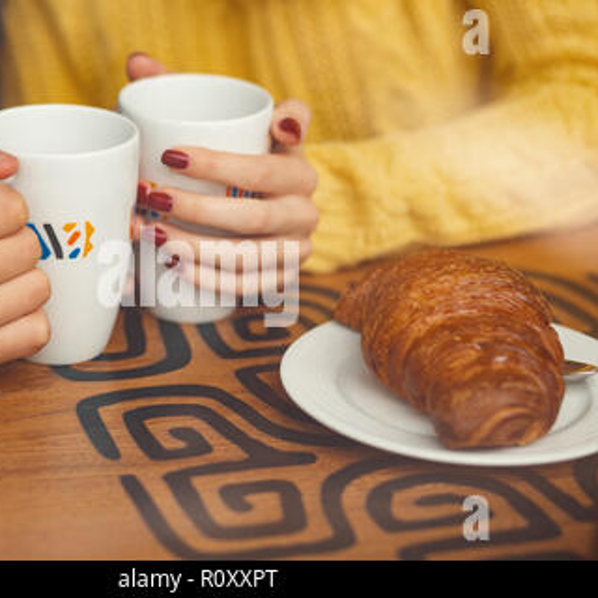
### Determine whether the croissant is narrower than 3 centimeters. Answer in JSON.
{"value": false}

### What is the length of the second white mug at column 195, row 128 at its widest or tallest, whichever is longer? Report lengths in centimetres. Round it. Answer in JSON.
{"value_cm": 12}

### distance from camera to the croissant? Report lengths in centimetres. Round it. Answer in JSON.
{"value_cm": 58}

